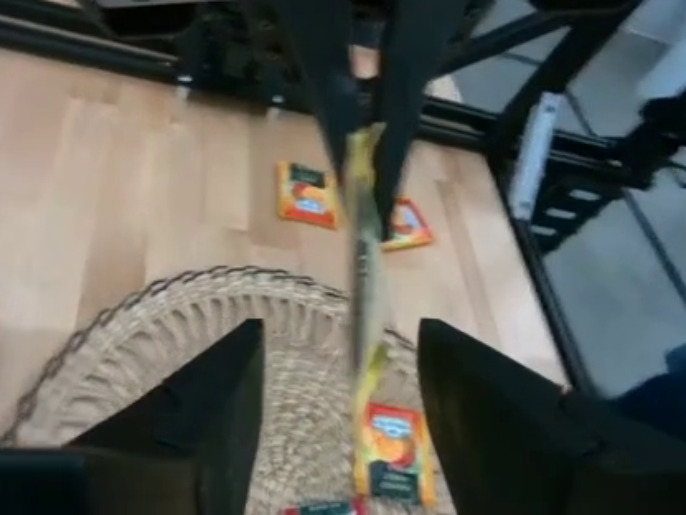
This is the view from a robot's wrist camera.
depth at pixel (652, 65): 332.1cm.
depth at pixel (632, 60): 326.6cm.
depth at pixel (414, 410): 45.6cm.
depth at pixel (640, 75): 317.6cm.
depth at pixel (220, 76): 57.5cm.
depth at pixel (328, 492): 39.2cm.
